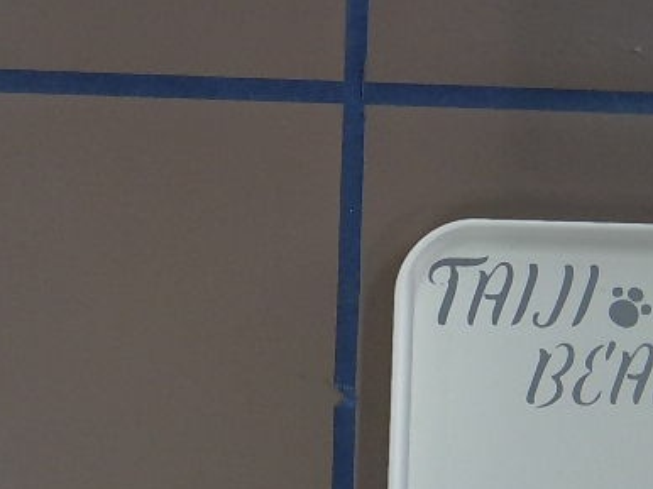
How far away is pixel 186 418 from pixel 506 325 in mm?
151

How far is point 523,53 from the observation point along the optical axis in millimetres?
361

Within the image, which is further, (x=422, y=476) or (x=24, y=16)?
(x=422, y=476)

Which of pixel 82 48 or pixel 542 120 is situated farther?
pixel 542 120

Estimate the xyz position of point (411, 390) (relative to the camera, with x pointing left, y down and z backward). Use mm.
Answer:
(-39, 66, -357)

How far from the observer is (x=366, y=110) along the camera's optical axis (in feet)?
1.162

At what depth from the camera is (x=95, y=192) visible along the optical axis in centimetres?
34.2

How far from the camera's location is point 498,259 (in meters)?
0.360

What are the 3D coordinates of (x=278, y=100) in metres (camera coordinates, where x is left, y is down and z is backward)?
(0.021, -0.063, -0.350)

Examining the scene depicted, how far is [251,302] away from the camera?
35.1cm

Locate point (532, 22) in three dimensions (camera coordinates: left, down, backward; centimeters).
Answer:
(-9.1, -9.8, -36.1)

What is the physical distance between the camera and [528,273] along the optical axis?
362mm

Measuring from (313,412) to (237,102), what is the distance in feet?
0.468

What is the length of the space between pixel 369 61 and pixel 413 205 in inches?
2.61

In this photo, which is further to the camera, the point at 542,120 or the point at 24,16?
the point at 542,120

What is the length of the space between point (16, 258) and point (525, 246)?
22.6 cm

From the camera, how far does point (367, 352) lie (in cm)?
35.7

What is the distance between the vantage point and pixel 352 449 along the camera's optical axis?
0.357m

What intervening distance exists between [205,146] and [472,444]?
181 millimetres

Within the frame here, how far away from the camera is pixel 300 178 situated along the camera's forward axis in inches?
13.84

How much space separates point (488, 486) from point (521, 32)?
0.206 meters
